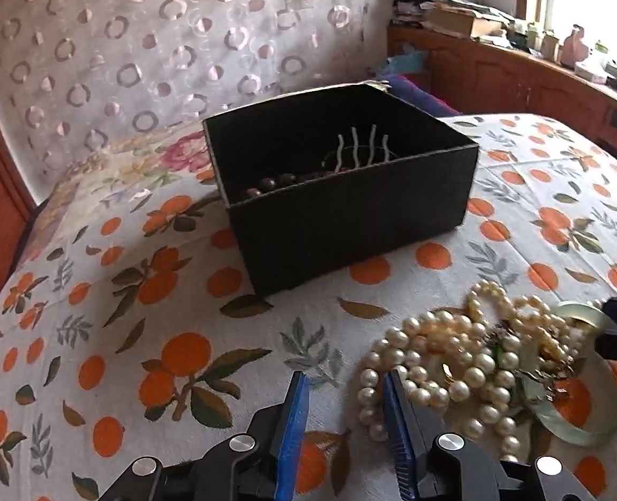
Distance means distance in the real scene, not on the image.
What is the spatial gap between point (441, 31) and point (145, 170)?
1.647m

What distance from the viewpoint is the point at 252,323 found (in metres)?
0.154

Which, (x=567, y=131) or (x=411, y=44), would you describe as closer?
(x=567, y=131)

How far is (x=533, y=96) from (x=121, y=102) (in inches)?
83.13

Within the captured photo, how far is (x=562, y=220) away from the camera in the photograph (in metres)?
0.184

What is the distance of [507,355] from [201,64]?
2048 mm

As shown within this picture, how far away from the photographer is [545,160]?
0.808ft

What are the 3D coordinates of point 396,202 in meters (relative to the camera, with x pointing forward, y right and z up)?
(0.152, 0.041, 0.024)

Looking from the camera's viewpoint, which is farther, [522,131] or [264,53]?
[264,53]

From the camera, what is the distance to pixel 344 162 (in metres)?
0.220

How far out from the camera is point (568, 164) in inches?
9.58

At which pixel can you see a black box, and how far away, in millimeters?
(347, 219), 149 millimeters

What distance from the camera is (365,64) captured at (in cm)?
193.3

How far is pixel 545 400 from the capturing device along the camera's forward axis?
0.100m

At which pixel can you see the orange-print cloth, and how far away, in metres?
(134, 342), 0.155 metres

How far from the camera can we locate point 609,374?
10.1cm

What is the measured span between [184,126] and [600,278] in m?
1.338

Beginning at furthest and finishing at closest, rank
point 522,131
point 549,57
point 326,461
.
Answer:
point 549,57
point 522,131
point 326,461

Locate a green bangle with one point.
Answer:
(608, 427)

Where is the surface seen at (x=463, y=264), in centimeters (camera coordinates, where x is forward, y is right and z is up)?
(16.4, 8.4, -0.6)
